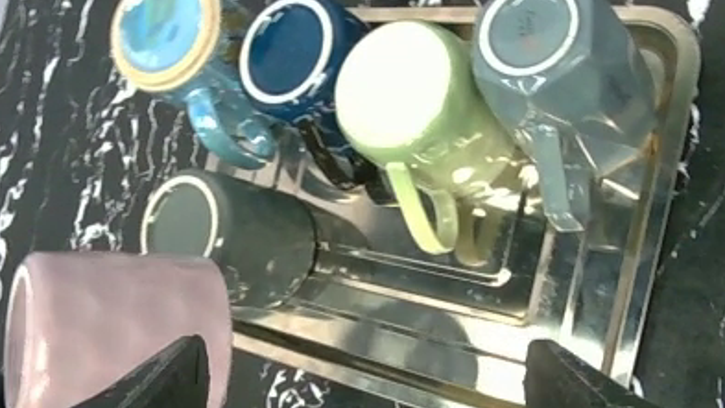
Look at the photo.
[request] How much further along its pointing direction must the tool tip go to reach the level of the dark blue mug near (299, 39), in metres? Just the number.
[reply] 0.308
[request] What is the projected distance from the fingertips to the metal tray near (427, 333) along the approach direction, in metres? Just the number.
[reply] 0.180
[request] How far is the dark grey mug near (229, 222) from the end of the gripper fingers, in metres? Just the number.
[reply] 0.318
